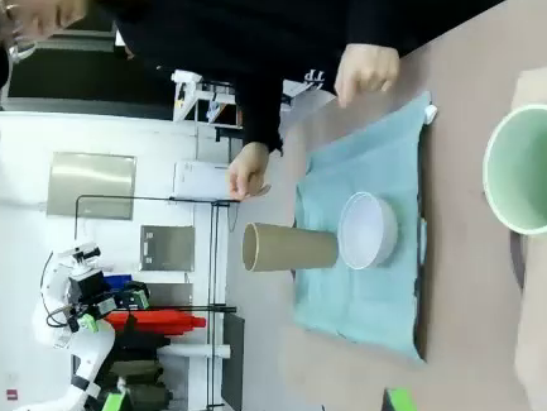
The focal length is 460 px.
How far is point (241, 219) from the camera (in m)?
4.469
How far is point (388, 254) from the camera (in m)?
0.625
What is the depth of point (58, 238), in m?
4.202
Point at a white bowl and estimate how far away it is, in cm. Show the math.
Pixel: (366, 228)
Edge pixels: (367, 192), (367, 267)
Span in the image = 267 - 192 = 75 px
True span: about 10.9 cm
Depth = focal length * true span / span in the image = 460 * 10.9 / 75 = 66.9 cm
